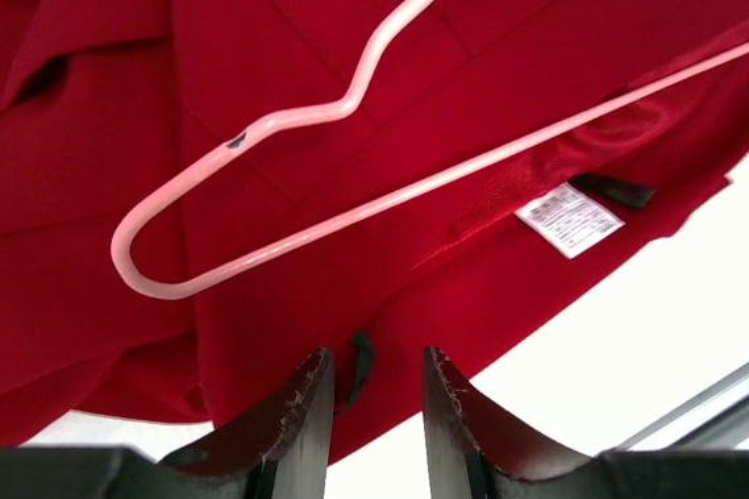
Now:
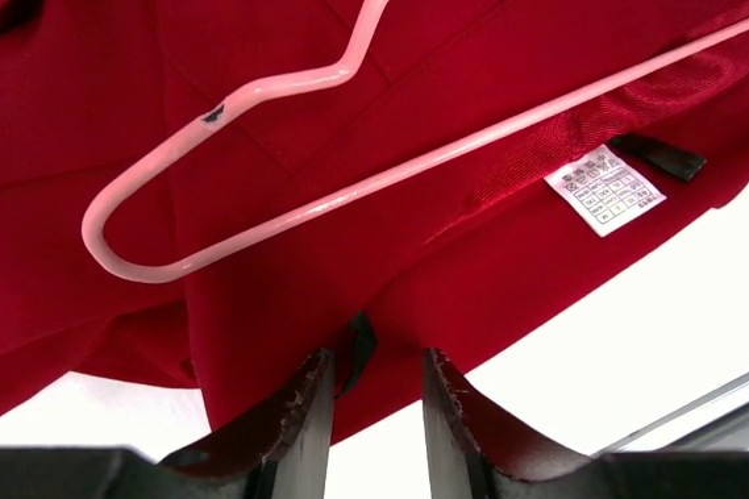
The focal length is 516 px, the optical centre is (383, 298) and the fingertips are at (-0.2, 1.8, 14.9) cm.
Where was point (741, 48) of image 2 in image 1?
[673, 97]
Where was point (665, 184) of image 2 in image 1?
[621, 212]
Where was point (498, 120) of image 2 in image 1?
[471, 156]
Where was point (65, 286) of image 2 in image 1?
[78, 322]
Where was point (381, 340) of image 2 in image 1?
[379, 355]
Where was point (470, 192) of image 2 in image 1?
[452, 222]
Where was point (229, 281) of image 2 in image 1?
[235, 304]
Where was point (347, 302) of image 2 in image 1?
[345, 321]
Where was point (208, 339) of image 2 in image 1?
[221, 362]
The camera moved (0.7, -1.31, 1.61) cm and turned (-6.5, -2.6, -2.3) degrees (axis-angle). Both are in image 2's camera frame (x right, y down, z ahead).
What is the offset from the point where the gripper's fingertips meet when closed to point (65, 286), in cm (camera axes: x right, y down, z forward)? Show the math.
In image 1: (78, 322)
Lens distortion: small
Corrected for the turn = (78, 322) rotated by (6.5, 2.6, 2.3) degrees = (109, 252)
Shift in x = 109 - 65 = 44 px
Pixels from centre = 109 - 383 = -274 px
Depth = (focal length * move right - pixels from centre * move ahead) / shift = (516 * 0.7 - (-274) * 1.61) / 44 = (361.2 - (-441.14)) / 44 = 802.34 / 44 = 18.2 cm
Right of the camera ~ -11.4 cm
Down from the camera ~ -0.5 cm
Offset = (right, down, depth) - fingertips = (-11.4, -0.5, 18.2) - (-0.2, 1.8, 14.9) = (-11.2, -2.3, 3.3) cm
Between the fingers? no
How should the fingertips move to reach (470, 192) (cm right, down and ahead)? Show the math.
In image 1: (452, 222)
Lens distortion: small
Corrected for the turn = (452, 222) rotated by (6.5, 2.6, 2.3) degrees = (482, 164)
Shift in y = 164 - 192 = -28 px
Pixels from centre = 164 - 298 = -134 px
Depth = (focal length * move down - pixels from centre * move ahead) / shift = (516 * (-1.31) - (-134) * 1.61) / (-28) = (-675.96 - (-215.74)) / (-28) = -460.22 / (-28) = 16.4 cm
Right of the camera = (x - centre x) * depth / focal length = (470 - 383) * 16.4 / 516 = 2.8 cm
Down from the camera = (y - centre y) * depth / focal length = (192 - 298) * 16.4 / 516 = -3.4 cm
Offset = (right, down, depth) - fingertips = (2.8, -3.4, 16.4) - (-0.2, 1.8, 14.9) = (3.0, -5.2, 1.5) cm
Between the fingers? no
